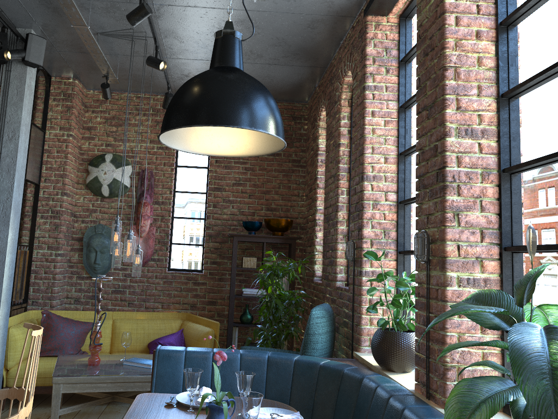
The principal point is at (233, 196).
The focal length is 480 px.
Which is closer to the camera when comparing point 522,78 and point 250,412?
point 250,412

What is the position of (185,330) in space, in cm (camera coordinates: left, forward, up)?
(51, 512, -142)

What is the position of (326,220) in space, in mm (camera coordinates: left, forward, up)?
(-857, 4408, -216)

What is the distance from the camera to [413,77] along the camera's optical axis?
129 inches

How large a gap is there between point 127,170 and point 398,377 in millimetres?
3884

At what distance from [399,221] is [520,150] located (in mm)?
1300

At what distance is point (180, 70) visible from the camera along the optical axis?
16.5 ft

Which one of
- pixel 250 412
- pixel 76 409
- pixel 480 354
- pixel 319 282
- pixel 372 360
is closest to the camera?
pixel 250 412

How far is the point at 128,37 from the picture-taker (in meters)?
4.33

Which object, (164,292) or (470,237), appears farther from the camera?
(164,292)

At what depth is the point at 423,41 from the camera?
7.97 ft

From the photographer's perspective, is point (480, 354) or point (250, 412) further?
point (480, 354)

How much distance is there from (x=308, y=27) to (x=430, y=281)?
2.54 m

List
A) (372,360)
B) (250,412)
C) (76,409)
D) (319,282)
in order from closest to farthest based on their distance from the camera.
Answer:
(250,412) → (372,360) → (76,409) → (319,282)

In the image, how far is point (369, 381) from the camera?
8.05 ft

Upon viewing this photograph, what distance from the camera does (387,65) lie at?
346 cm

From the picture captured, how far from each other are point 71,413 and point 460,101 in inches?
153

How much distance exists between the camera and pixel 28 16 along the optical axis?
403 cm

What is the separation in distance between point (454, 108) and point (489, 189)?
39 centimetres

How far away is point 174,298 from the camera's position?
18.0 ft

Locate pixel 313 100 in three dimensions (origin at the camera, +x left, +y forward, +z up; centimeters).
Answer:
(-91, 544, 109)

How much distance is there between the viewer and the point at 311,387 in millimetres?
2778

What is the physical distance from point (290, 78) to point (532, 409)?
4.32 m
